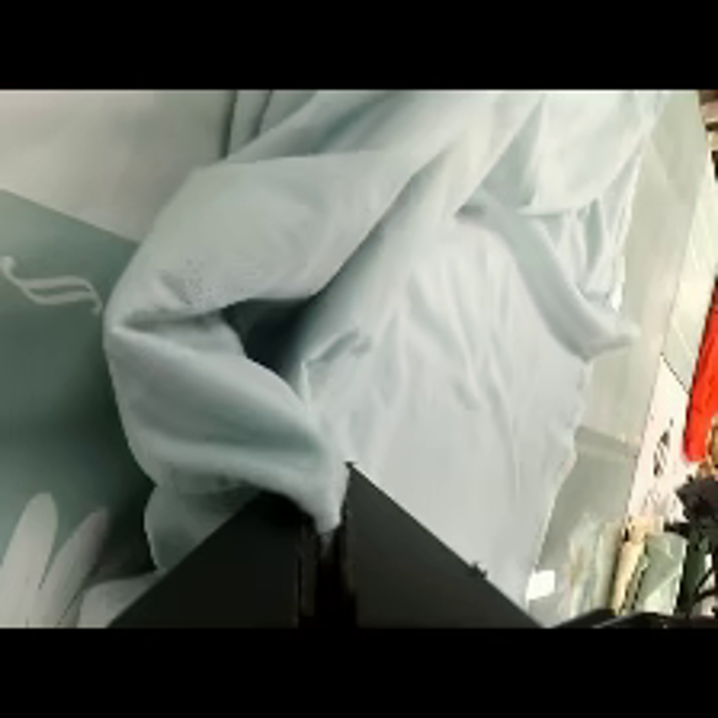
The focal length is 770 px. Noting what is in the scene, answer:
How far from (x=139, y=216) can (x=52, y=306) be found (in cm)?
3.7

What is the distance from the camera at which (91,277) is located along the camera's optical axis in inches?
8.21

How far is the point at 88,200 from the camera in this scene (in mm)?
203

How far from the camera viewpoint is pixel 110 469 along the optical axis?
226 mm

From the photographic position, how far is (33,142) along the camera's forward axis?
0.187 meters

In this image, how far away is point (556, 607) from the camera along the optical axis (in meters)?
0.685

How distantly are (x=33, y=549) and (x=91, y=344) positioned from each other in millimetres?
58

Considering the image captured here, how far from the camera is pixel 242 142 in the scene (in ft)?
0.802

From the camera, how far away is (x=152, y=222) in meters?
0.222

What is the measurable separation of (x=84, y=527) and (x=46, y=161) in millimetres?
102

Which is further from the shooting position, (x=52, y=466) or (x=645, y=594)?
(x=645, y=594)

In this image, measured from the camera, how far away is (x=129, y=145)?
0.689 ft

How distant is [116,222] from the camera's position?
0.212 m

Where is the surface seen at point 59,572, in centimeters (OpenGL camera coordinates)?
(-7.7, -5.7, -21.7)

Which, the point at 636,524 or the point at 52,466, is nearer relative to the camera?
the point at 52,466

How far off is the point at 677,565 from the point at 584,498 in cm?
33.0

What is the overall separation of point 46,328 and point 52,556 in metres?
0.064

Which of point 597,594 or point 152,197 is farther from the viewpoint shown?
point 597,594

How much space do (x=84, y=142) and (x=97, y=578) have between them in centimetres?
12.5

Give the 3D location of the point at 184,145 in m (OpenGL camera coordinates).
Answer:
(-0.044, 0.066, -0.226)

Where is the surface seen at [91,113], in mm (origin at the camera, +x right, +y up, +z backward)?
(-63, 66, -198)
